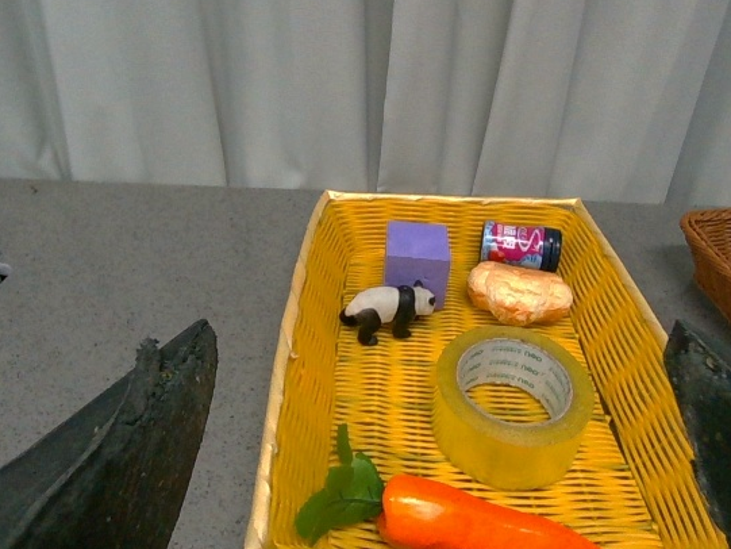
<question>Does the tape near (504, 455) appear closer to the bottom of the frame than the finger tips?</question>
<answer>yep</answer>
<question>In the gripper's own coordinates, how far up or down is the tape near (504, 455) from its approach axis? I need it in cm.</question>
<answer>down 22.9cm</answer>
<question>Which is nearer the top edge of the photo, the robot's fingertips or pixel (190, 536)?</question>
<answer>the robot's fingertips</answer>
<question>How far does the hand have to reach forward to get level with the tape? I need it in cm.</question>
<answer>15.3cm</answer>
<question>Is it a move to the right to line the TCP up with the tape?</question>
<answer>yep</answer>
